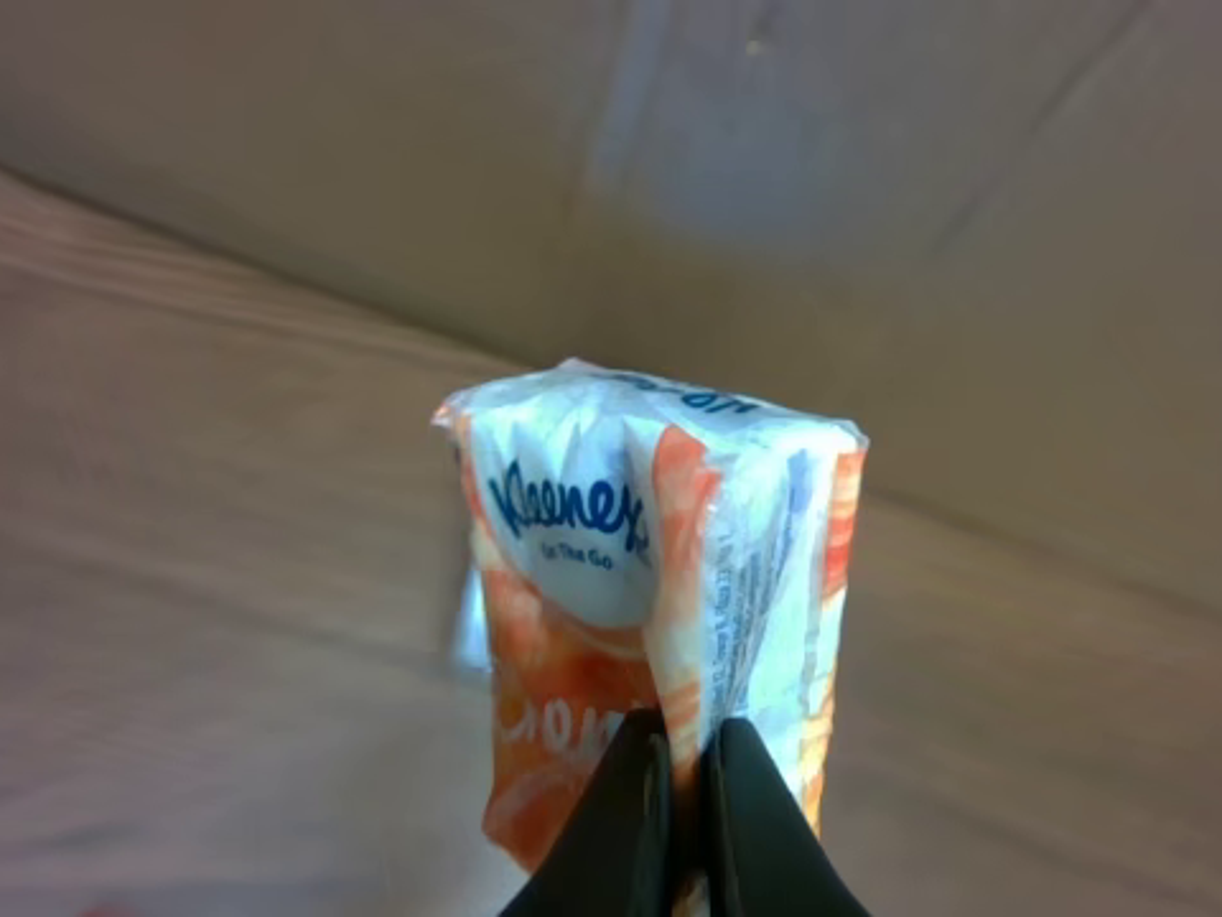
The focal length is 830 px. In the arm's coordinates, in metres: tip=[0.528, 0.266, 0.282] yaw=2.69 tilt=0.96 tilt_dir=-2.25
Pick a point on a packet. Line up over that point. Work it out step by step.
Packet: at (663, 492)
Spot straight below the gripper: (480, 856)
Error right in the picture ≈ -0.010 m, ignoring height (the point only appears right of the landing spot because of the viewpoint)
Error up in the picture ≈ 0.023 m
Picture right, in the arm's axes = (cos(yaw), sin(yaw)) = (cos(2.69), sin(2.69)) = (-0.900, 0.436)
Picture up, in the arm's axes = (-sin(yaw), cos(yaw)) = (-0.436, -0.900)
Move = error right × picture right + error up × picture up = -0.010 × (-0.900, 0.436) + 0.023 × (-0.436, -0.900) = (-0.001, -0.025) m
Goal = tip + move = (0.528, 0.266) + (-0.001, -0.025) = (0.527, 0.241) m
Distance to move = √((-0.001)² + (-0.025)²) = 0.025 m
Lined up already (within 0.02 m)? 0.025 ≥ 0.02, so no
